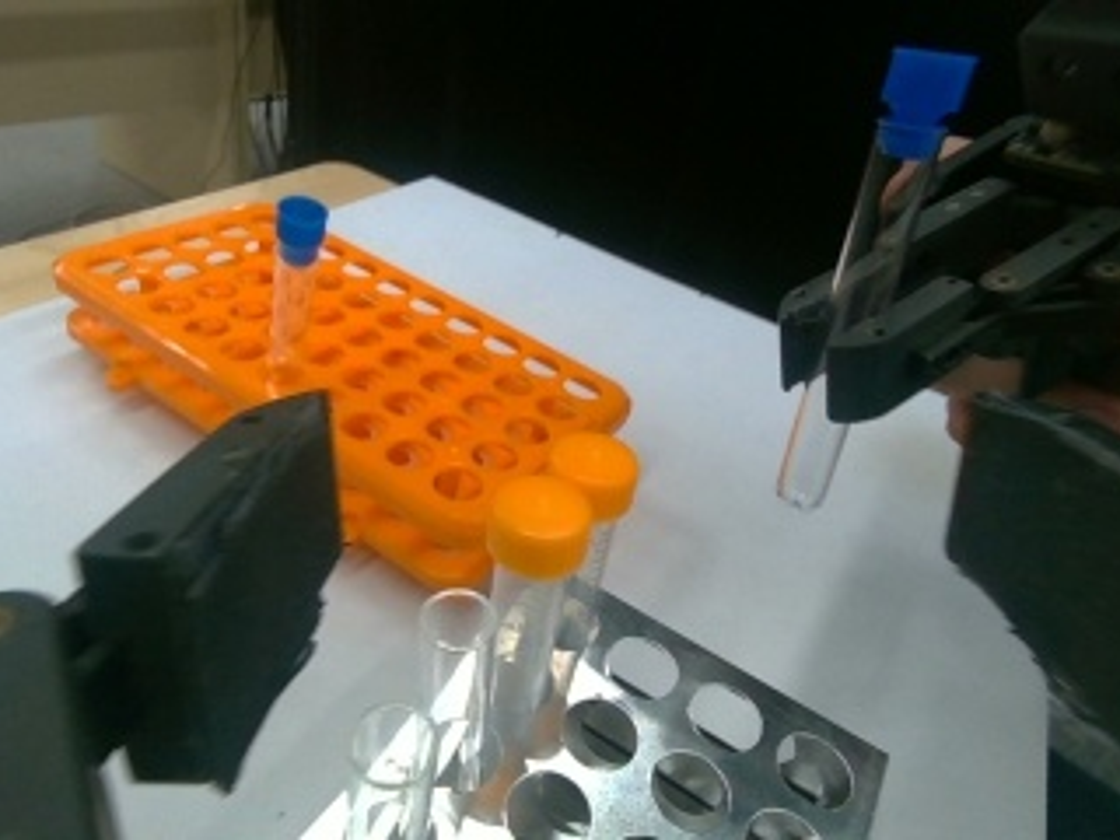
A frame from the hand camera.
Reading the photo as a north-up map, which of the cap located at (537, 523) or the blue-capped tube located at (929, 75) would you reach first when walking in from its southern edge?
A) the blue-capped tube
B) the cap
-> B
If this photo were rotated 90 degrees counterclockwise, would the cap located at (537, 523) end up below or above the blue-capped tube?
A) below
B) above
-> A
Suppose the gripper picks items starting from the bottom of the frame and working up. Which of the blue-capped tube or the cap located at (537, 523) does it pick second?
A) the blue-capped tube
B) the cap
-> A
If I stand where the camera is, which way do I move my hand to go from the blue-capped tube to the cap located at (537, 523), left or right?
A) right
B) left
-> B
